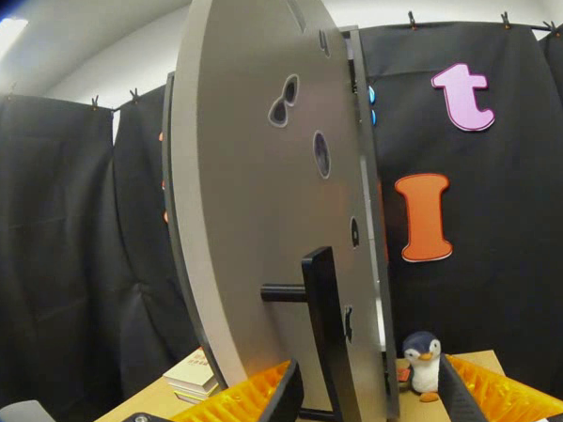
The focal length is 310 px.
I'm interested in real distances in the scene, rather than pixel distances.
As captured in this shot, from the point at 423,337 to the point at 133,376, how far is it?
117.1 cm

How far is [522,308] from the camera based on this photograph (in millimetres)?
685

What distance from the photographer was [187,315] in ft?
3.605

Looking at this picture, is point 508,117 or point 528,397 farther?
point 508,117

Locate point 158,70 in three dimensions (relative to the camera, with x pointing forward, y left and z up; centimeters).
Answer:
(133.0, 68.3, 81.6)

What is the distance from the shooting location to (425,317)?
2.731 feet

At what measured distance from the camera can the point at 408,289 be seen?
33.63 inches

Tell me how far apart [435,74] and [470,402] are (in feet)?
3.234

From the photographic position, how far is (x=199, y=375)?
0.721m

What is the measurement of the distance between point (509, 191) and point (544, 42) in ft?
2.154

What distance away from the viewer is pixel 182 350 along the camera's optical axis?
1.111m

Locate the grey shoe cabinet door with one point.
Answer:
[250,195]

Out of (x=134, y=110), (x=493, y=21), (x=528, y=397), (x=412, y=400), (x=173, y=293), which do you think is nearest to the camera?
(x=528, y=397)

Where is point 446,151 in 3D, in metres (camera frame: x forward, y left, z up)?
(0.782, -0.464, 0.208)

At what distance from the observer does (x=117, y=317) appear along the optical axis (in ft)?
3.544

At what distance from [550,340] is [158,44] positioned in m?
2.424

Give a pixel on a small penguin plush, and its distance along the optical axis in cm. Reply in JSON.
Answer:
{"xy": [422, 365], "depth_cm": 61.7}

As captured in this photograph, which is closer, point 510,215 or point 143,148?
point 510,215

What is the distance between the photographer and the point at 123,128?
129.5cm
